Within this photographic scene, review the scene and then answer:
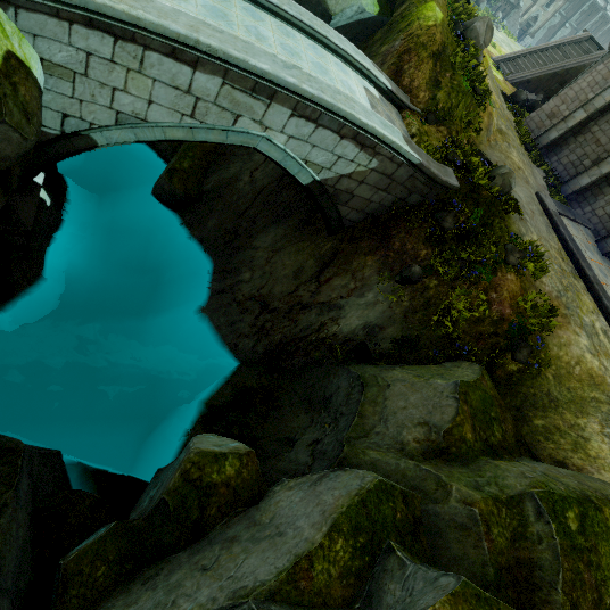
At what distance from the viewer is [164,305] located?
14.3m

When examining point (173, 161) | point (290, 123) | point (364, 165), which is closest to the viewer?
point (290, 123)

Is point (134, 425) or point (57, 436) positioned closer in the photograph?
point (57, 436)

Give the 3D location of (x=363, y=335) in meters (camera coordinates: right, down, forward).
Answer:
(1.79, 0.92, 11.49)

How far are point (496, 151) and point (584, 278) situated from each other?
5725mm

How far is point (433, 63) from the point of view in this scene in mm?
12150

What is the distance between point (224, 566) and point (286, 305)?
7964 millimetres

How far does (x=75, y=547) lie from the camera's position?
6.41m

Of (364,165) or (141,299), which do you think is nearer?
(364,165)

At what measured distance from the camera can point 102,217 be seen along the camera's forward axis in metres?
14.3

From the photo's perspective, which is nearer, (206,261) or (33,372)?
(33,372)

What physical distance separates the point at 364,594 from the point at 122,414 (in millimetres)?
10158

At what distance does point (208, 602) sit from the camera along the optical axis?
4.92 meters

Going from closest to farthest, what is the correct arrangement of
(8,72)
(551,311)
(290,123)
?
(8,72), (290,123), (551,311)

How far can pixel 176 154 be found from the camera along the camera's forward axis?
47.1 feet

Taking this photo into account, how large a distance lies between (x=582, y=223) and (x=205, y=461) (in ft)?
57.8

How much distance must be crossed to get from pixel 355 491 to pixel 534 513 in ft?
9.90

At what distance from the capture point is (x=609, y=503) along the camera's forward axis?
6787 mm

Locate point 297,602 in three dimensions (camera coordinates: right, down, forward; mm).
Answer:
(-114, 3960, 4949)

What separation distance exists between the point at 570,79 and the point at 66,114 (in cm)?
3633

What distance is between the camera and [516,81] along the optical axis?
93.2 ft

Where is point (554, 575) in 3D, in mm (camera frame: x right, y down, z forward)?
(3827, 4155, 5921)

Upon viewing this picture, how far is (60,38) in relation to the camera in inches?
233
